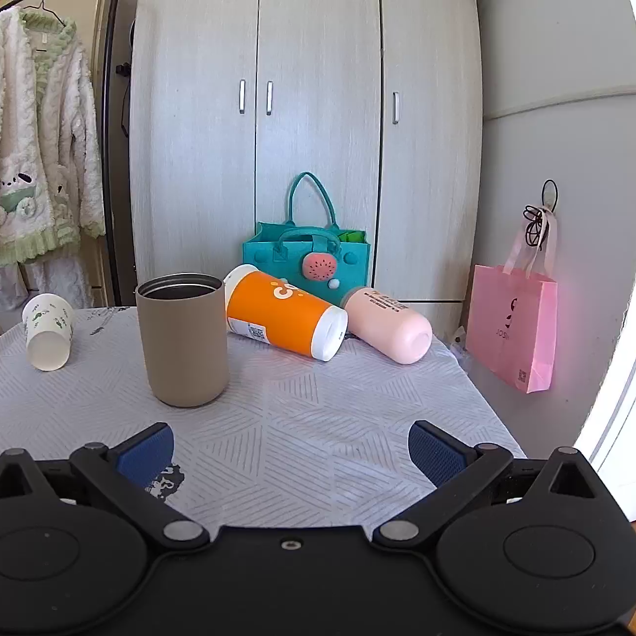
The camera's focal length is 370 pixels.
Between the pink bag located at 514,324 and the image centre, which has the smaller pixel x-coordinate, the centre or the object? the centre
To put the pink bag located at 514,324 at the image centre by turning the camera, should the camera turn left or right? right
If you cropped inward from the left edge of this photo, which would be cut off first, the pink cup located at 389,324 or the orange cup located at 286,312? the orange cup
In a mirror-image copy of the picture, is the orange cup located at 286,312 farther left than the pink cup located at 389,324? no
